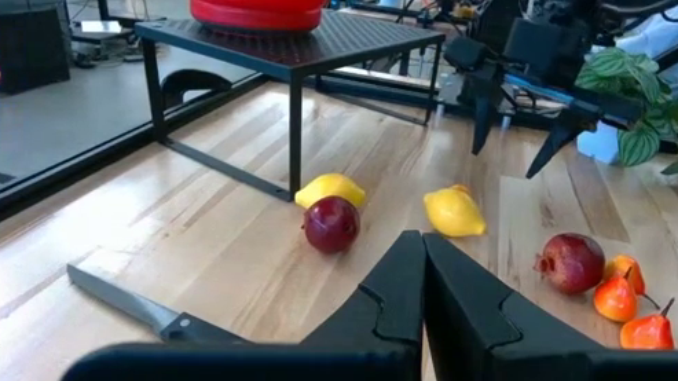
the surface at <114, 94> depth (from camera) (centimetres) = 343.5
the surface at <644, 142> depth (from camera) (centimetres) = 49.8
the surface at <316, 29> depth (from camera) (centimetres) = 53.4
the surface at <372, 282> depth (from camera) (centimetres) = 7.7
